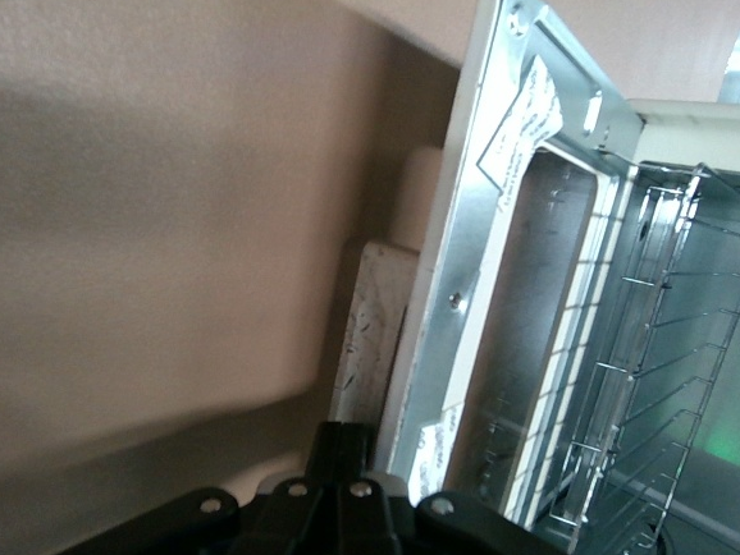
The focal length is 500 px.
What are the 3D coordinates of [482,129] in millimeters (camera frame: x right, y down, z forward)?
(28, -37, 124)

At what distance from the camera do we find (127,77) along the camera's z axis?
0.107 m

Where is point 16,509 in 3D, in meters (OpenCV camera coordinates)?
(-0.082, 0.054, 0.115)

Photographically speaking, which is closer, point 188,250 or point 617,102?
point 188,250

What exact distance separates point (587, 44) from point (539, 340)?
0.544 ft

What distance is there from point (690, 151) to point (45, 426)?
263 millimetres

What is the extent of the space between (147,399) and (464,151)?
0.105 meters

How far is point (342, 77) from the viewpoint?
5.90 inches

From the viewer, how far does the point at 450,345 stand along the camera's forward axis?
13.9 cm

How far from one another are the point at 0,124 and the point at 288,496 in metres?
0.093

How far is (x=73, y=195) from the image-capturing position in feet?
0.347

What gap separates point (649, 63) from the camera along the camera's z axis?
1.148 ft

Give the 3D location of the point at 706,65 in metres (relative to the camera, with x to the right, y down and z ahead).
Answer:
(0.331, -0.209, 0.473)

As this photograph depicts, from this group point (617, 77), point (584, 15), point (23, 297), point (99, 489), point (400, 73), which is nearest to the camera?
point (23, 297)

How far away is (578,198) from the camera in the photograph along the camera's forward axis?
211 mm

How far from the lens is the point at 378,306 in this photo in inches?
6.05

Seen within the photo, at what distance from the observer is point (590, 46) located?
268 millimetres

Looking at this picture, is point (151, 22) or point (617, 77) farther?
point (617, 77)

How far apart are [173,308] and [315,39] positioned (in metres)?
0.085

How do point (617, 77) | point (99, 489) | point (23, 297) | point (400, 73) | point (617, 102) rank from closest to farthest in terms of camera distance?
point (23, 297) < point (99, 489) < point (400, 73) < point (617, 102) < point (617, 77)

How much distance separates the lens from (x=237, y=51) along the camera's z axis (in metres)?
0.123

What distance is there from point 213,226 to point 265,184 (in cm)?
2.0
